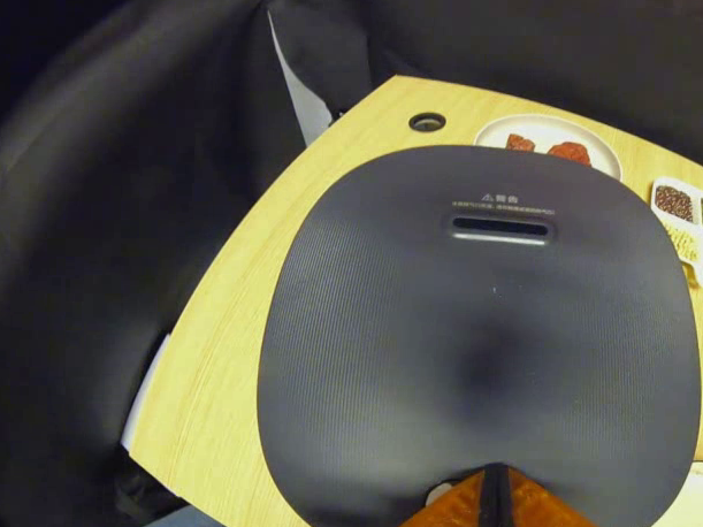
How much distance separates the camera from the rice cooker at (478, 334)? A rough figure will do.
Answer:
about 14 cm
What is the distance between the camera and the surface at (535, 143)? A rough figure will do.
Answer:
about 46 cm
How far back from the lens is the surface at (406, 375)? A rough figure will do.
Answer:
about 14 cm
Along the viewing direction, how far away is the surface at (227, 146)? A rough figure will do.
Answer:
about 87 cm
